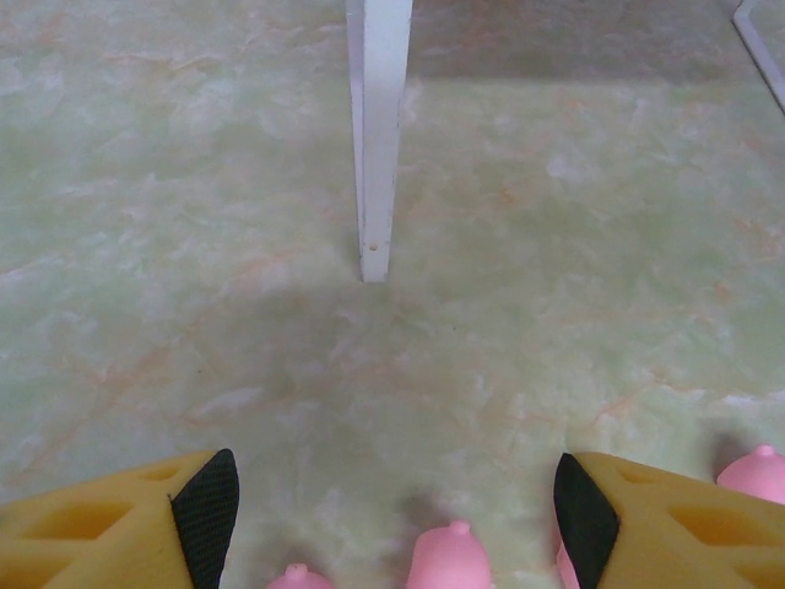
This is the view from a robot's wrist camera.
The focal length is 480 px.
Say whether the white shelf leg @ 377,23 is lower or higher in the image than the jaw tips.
higher
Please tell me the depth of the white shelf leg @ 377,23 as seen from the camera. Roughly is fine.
12 cm
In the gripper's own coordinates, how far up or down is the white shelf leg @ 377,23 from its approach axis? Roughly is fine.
7 cm up
